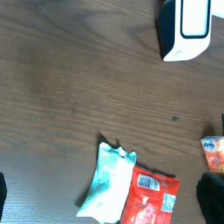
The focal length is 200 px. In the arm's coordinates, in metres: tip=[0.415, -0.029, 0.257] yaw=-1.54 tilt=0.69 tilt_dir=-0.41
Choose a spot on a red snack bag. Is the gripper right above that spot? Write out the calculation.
Red snack bag: pixel (151, 199)
Going straight down, the gripper lands at: (47, 155)
Offset right in the image ≈ 0.179 m
Offset up in the image ≈ -0.078 m
Image right, in the arm's axes = (cos(yaw), sin(yaw)) = (cos(-1.54), sin(-1.54)) = (0.031, -1.000)
Image up, in the arm's axes = (-sin(yaw), cos(yaw)) = (1.000, 0.031)
Move = offset right · image right + offset up · image up = 0.179 · (0.031, -1.000) + (-0.078) · (1.000, 0.031) = (-0.072, -0.181) m
New position = tip + move = (0.415, -0.029) + (-0.072, -0.181) = (0.343, -0.210) m
Distance to move = √((-0.072)² + (-0.181)²) = 0.195 m
Lined up (within 0.02 m)? 0.195 ≥ 0.02, so no
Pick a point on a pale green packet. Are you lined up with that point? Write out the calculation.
Pale green packet: pixel (107, 183)
Going straight down, the gripper lands at: (47, 155)
Offset right in the image ≈ 0.099 m
Offset up in the image ≈ -0.046 m
Image right, in the arm's axes = (cos(yaw), sin(yaw)) = (cos(-1.54), sin(-1.54)) = (0.031, -1.000)
Image up, in the arm's axes = (-sin(yaw), cos(yaw)) = (1.000, 0.031)
Move = offset right · image right + offset up · image up = 0.099 · (0.031, -1.000) + (-0.046) · (1.000, 0.031) = (-0.043, -0.100) m
New position = tip + move = (0.415, -0.029) + (-0.043, -0.100) = (0.372, -0.129) m
Distance to move = √((-0.043)² + (-0.100)²) = 0.109 m
Lined up (within 0.02 m)? 0.109 ≥ 0.02, so no
